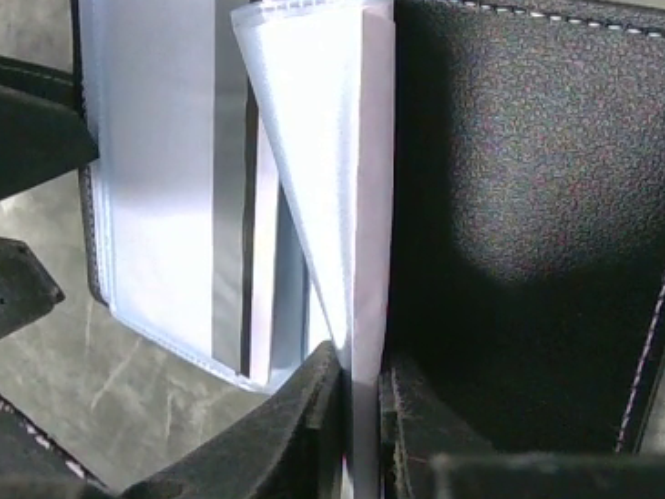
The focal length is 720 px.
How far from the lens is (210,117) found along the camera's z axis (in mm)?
152

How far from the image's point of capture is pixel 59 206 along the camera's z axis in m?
0.231

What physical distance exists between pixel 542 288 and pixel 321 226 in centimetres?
3.9

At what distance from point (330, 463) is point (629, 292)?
5.3 cm

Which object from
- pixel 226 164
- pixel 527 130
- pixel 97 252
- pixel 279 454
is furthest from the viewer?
pixel 97 252

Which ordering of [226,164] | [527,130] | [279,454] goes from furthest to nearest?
[226,164]
[527,130]
[279,454]

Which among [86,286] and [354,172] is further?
[86,286]

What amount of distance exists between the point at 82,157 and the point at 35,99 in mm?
17

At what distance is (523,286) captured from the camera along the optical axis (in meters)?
0.120

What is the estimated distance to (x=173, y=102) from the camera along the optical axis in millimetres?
159

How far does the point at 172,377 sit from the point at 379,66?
0.451ft

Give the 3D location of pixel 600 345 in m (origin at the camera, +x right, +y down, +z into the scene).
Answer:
(0.044, 0.016, 0.114)

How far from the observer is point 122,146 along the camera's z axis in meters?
0.177

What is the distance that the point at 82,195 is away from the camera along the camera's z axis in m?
0.203

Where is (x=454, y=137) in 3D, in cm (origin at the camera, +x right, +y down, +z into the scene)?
(2.1, -1.9, 12.2)

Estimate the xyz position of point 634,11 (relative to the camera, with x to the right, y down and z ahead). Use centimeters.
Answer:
(4.3, -3.4, 10.0)

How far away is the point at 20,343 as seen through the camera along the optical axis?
0.911ft

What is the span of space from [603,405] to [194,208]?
97mm

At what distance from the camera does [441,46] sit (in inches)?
4.68

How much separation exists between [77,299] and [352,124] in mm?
158

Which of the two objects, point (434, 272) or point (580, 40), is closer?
point (580, 40)

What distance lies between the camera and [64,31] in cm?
20.3

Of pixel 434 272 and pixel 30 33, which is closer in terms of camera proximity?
pixel 434 272
